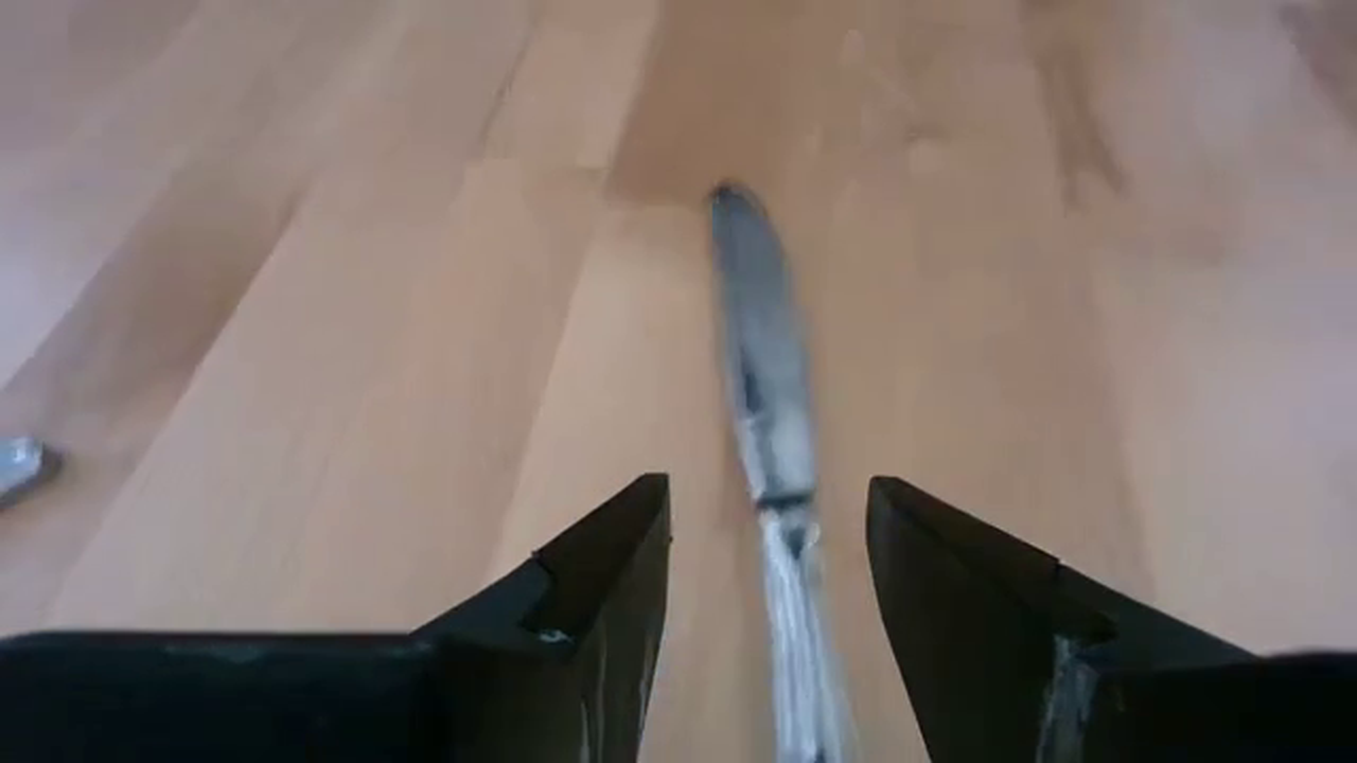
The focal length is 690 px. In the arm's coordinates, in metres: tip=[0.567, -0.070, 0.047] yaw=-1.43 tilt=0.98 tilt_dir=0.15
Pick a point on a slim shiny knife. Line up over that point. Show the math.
Slim shiny knife: at (766, 352)
Going straight down, the gripper lands at: (737, 606)
Gap right in the picture ≈ 0.010 m
Gap up in the picture ≈ 0.066 m
Picture right, in the arm's axes = (cos(yaw), sin(yaw)) = (cos(-1.43), sin(-1.43)) = (0.140, -0.990)
Picture up, in the arm's axes = (-sin(yaw), cos(yaw)) = (0.990, 0.140)
Move = gap right * picture right + gap up * picture up = 0.010 * (0.140, -0.990) + 0.066 * (0.990, 0.140) = (0.067, -0.001) m
New position = tip + move = (0.567, -0.070) + (0.067, -0.001) = (0.634, -0.071) m
Distance to move = sqrt(0.067^2 + (-0.001)^2) = 0.067 m
Lined up already (within 0.02 m)? 0.067 >= 0.02, so no
